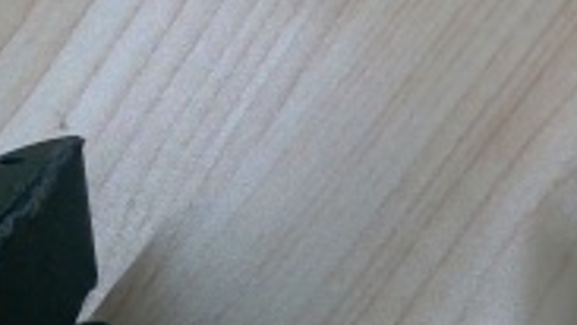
- depth at the spot at (338, 93): 4.7 inches
- the spot at (411, 70) observed depth: 4.7 inches
- point-to-point distance the spot at (477, 313)–the spot at (86, 33): 3.3 inches
